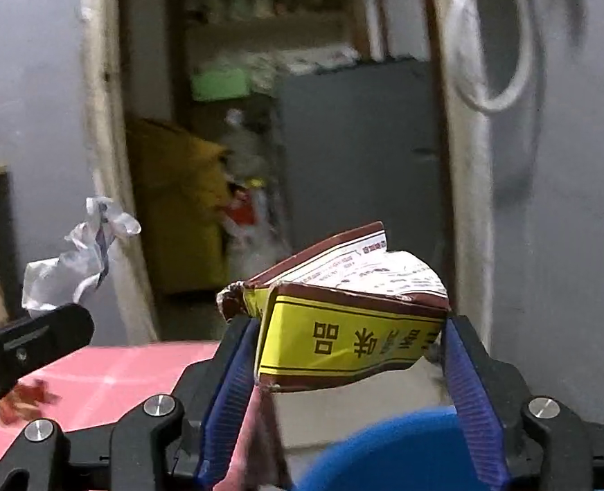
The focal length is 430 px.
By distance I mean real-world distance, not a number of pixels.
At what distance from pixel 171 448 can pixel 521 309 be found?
3.118 feet

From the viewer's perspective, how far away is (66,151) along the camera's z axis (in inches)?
28.48

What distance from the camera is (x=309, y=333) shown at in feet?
0.348

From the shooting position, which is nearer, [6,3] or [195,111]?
[6,3]

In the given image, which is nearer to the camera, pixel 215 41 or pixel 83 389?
pixel 83 389

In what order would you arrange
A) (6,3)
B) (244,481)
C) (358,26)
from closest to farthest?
(244,481)
(6,3)
(358,26)

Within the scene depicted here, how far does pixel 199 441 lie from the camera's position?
7.5 centimetres

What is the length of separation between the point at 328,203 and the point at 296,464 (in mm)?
677

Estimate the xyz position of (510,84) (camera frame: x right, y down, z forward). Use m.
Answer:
(0.407, -0.313, 0.720)

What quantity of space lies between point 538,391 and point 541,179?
0.479 metres

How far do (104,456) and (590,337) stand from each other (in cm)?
78.6

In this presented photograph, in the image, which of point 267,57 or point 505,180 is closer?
point 505,180

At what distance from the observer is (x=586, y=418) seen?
0.635 metres

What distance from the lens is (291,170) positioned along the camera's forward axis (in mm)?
1113

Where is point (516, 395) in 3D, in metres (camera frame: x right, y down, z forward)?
(0.045, 0.033, 0.079)

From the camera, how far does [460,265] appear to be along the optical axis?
2.881 feet

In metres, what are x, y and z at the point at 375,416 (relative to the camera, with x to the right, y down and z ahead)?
(0.179, 0.439, 1.015)

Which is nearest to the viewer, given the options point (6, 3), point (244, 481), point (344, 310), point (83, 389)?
point (344, 310)

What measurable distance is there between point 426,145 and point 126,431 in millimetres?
1191

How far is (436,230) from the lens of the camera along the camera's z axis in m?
1.209

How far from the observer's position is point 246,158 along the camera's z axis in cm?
174.6

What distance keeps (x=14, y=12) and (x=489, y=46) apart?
97.7 cm

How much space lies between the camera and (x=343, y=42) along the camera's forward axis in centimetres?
189.2
